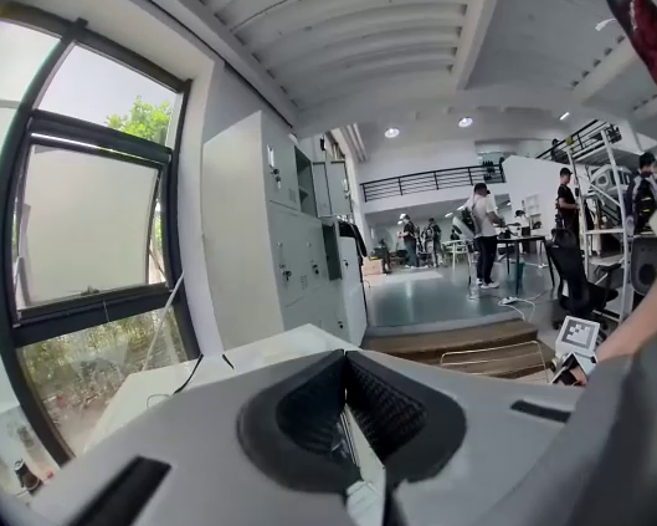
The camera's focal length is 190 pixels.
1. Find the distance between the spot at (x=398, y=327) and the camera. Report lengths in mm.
Maybe 1939 millimeters.
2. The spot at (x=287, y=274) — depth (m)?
The spot at (x=287, y=274) sits about 0.772 meters away.
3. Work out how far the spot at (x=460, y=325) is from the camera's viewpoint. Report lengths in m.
Estimated at 1.645 meters.
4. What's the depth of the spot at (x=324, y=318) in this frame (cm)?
Depth: 112.8 centimeters.
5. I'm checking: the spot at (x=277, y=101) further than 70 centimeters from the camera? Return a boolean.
true
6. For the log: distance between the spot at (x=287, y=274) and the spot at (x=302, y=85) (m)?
My estimate is 1.985 meters.
